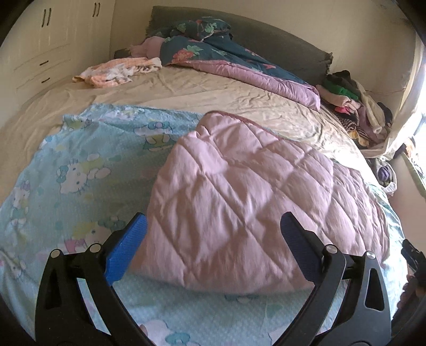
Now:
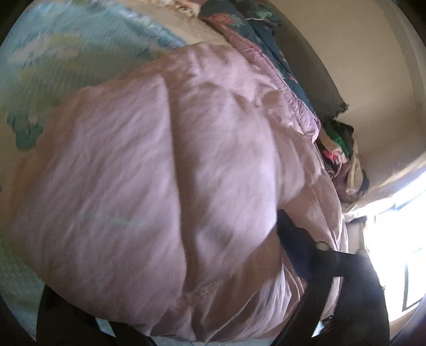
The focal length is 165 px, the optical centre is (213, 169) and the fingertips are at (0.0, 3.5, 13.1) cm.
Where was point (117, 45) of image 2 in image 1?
[127, 149]
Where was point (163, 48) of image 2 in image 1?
[154, 131]
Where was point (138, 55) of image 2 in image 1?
[143, 148]
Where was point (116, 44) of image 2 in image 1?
[125, 148]
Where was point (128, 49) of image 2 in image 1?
[135, 148]
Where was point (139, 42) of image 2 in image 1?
[138, 138]
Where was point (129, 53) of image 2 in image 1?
[137, 151]
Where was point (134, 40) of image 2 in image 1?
[133, 138]
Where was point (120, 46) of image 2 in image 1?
[129, 148]
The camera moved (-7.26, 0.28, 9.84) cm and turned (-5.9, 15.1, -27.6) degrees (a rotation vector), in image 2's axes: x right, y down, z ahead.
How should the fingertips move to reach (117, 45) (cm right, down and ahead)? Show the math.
In image 1: (127, 149)
Lens distortion: too large to triangulate
Depth by eye ~ 14.3 cm
Right of the camera ~ -12.7 cm
Down from the camera ~ -16.5 cm
Offset = (right, down, depth) - fingertips = (-12.7, -16.5, 14.3) - (0.0, 3.5, 13.1) = (-12.7, -20.0, 1.2) cm
Between the fingers? no
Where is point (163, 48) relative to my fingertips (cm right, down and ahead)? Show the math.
In image 1: (154, 131)
Lens distortion: too large to triangulate
Depth by eye ~ 20.5 cm
Right of the camera ~ -8.1 cm
Down from the camera ~ -19.8 cm
Offset = (right, down, depth) - fingertips = (-8.1, -19.8, 20.5) - (0.0, 3.5, 13.1) = (-8.1, -23.3, 7.4) cm
Between the fingers? no
